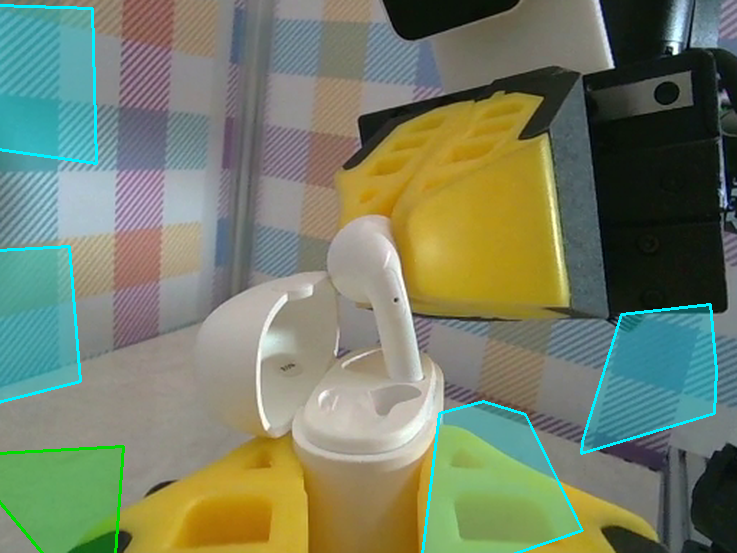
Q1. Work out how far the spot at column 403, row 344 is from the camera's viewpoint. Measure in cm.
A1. approximately 9.6 cm

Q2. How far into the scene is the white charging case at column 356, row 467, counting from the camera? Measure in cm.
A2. approximately 7.6 cm

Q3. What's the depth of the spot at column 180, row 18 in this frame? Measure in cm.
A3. approximately 80.6 cm

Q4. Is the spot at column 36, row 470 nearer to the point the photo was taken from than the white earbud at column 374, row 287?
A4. no

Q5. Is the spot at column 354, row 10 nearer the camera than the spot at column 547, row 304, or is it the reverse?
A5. the spot at column 547, row 304

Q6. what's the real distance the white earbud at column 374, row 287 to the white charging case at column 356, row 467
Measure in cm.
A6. approximately 3.1 cm

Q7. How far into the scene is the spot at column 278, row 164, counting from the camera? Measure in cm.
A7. approximately 97.9 cm

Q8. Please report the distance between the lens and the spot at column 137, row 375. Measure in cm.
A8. approximately 75.0 cm

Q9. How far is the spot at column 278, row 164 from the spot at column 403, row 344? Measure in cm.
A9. approximately 92.2 cm

